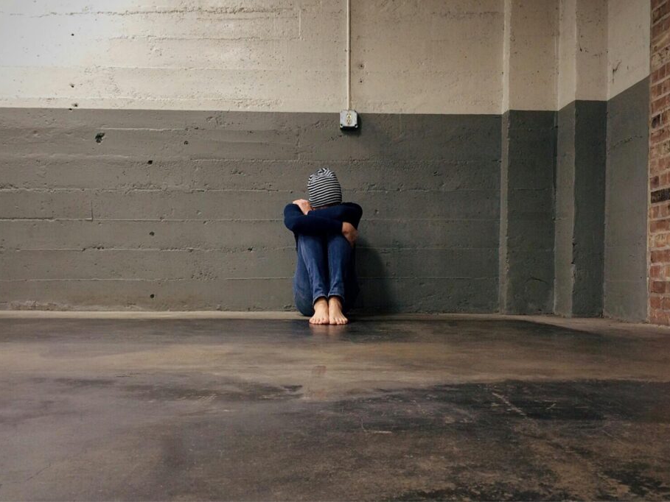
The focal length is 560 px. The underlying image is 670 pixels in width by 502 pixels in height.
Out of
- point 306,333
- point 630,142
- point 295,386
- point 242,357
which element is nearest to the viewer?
point 295,386

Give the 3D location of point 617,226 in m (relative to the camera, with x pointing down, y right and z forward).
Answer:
(-0.17, 1.94, 3.86)

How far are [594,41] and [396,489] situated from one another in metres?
4.05

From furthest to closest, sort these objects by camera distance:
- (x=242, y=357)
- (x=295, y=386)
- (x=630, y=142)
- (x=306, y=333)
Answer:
(x=630, y=142) → (x=306, y=333) → (x=242, y=357) → (x=295, y=386)

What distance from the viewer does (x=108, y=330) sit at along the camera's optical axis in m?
3.06

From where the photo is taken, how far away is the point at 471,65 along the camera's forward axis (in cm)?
438

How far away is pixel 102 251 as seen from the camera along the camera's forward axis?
14.1 ft

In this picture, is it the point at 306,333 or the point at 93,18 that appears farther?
the point at 93,18

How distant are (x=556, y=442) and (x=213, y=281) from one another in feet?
11.4

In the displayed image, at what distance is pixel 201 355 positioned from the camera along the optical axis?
2.22 meters

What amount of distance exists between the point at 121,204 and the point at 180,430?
3462 millimetres

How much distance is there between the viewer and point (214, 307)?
432 centimetres

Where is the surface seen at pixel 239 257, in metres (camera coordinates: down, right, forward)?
(0.05, -0.73, 4.32)

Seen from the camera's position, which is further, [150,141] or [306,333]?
[150,141]

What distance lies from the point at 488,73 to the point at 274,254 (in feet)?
7.12

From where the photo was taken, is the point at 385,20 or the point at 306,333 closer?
the point at 306,333

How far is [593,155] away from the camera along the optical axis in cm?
403

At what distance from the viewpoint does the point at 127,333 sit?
9.63 feet

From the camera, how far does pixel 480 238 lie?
4.36 meters

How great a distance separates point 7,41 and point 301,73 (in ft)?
7.40

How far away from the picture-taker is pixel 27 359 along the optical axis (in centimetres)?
211

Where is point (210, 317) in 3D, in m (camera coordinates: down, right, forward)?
(0.46, -0.85, 3.86)

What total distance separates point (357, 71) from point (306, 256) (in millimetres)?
1676
